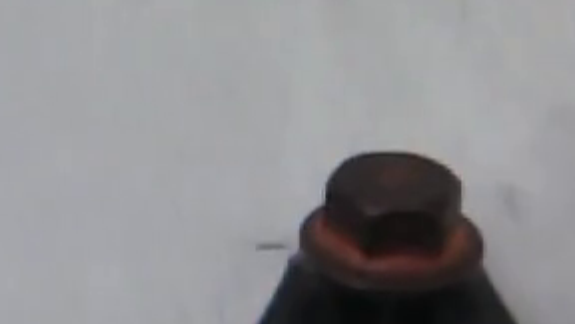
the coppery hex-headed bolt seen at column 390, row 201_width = 0.6 in
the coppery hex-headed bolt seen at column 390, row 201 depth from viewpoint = 4.0 in
